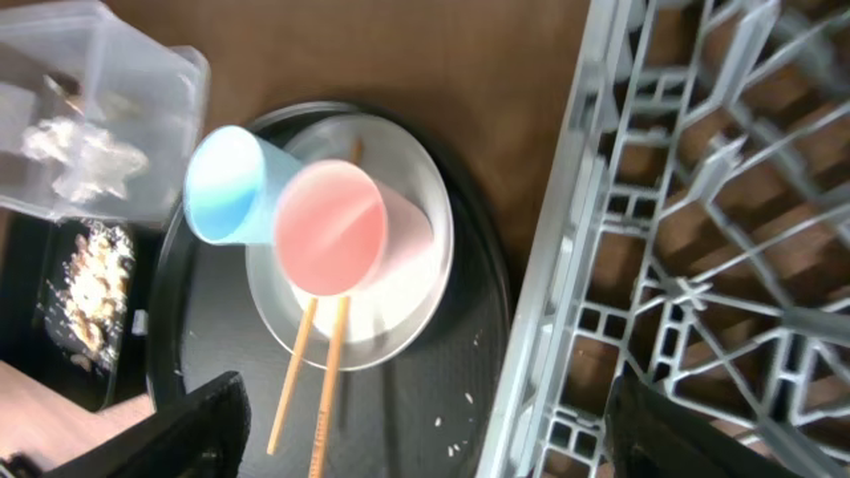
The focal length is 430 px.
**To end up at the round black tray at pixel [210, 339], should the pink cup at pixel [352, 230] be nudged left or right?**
Left

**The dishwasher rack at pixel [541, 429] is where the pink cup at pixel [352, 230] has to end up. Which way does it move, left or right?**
Right

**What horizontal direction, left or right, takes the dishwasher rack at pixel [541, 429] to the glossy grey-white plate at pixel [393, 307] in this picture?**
Left

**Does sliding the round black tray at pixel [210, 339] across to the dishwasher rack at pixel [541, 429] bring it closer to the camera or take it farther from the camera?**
Closer

